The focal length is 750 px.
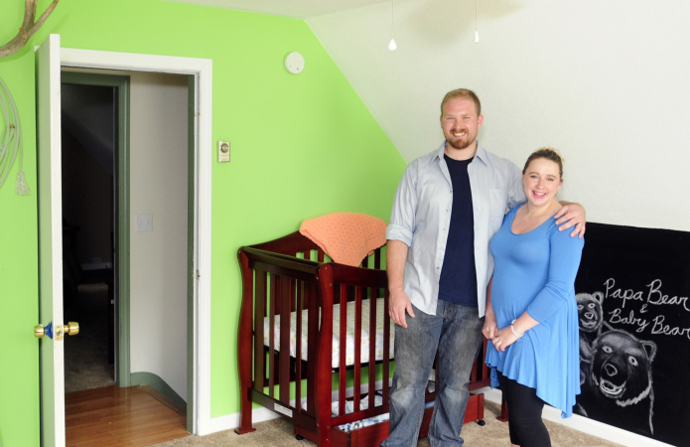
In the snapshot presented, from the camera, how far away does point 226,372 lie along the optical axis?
372 centimetres

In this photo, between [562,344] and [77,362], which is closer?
[562,344]

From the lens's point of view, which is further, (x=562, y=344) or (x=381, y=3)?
(x=381, y=3)

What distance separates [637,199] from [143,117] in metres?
2.67

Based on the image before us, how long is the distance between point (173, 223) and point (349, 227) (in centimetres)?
117

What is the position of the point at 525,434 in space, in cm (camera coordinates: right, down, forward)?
(66, 77, 275)

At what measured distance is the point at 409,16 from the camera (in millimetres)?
3307

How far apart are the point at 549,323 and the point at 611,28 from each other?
107 cm

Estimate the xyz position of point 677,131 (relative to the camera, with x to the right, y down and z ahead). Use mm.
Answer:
(1239, -342, 2856)

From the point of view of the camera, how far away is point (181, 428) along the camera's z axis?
3.75 metres

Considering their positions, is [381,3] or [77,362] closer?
[381,3]

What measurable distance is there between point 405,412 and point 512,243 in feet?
2.72

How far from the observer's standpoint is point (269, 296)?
364cm

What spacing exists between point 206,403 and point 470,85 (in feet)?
6.43

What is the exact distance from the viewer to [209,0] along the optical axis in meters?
3.38

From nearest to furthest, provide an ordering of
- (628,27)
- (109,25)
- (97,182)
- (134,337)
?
(628,27) → (109,25) → (134,337) → (97,182)

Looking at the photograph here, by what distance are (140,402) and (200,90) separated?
180cm

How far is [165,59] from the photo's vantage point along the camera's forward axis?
3399 millimetres

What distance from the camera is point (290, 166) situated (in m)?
3.86

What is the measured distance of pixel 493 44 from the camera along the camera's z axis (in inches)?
123

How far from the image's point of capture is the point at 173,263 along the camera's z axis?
14.4 ft

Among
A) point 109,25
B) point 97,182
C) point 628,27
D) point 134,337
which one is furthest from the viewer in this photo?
point 97,182

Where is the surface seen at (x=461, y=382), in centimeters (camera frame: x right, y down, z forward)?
(47, 64, 305)
